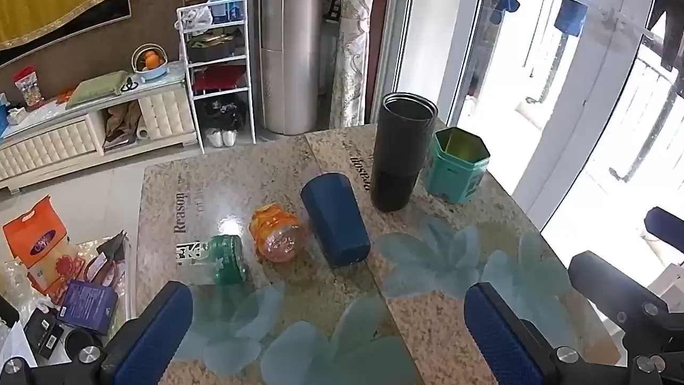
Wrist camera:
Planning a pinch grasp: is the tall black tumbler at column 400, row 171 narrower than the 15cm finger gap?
yes
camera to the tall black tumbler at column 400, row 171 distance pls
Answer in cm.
Close to 44cm.
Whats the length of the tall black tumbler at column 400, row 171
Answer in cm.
That's around 18cm.
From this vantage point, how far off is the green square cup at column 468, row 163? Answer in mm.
Approximately 470mm.
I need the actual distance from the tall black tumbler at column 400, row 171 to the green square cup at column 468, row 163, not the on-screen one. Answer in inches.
Close to 5in.
